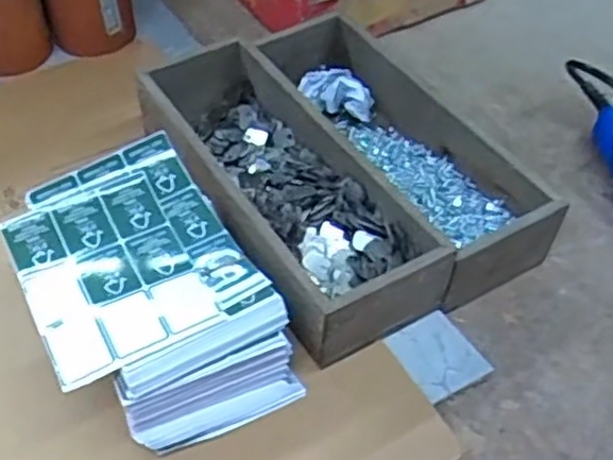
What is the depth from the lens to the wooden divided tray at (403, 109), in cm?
53.5
